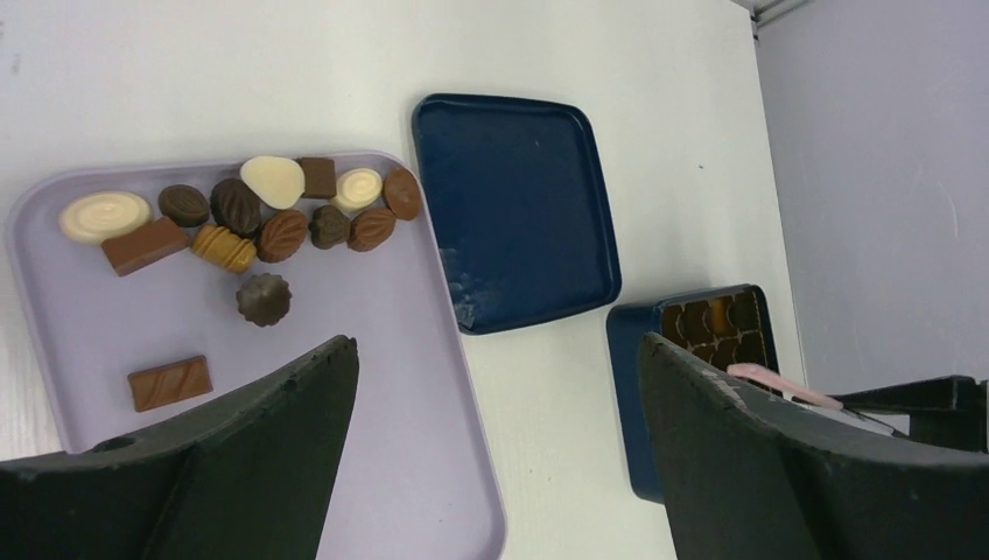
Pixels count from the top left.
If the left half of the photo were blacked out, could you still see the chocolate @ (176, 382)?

No

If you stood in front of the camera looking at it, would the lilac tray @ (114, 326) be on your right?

Yes

